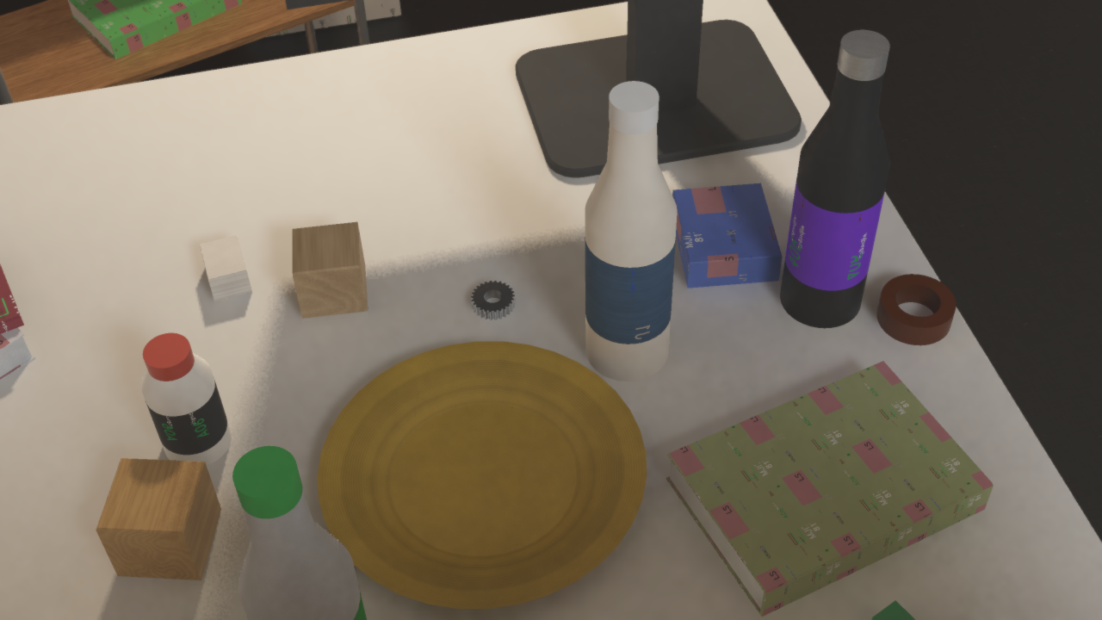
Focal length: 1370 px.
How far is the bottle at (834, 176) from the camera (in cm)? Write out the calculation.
Physical span ≈ 5.8 cm
Opposite edges: (798, 169), (884, 187)
Apparent span = sqrt((884 - 798)^2 + (187 - 169)^2) = 88 px
Distance = focal length * physical span / apparent span = 1370 * 5.8 / 88 = 90.3 cm
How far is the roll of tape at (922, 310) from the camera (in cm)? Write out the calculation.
Physical span ≈ 5.3 cm
Opposite edges: (879, 300), (952, 318)
Apparent span = sqrt((952 - 879)^2 + (318 - 300)^2) = 75 px
Distance = focal length * physical span / apparent span = 1370 * 5.3 / 75 = 96.8 cm
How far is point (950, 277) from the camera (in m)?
2.167
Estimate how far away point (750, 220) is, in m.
1.043
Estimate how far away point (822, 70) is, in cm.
253.5
